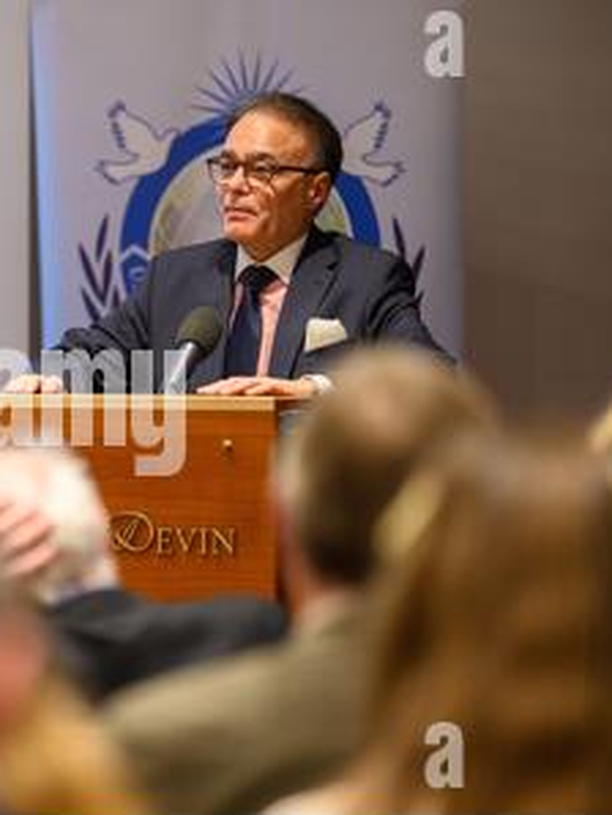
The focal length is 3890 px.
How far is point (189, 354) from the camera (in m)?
9.194
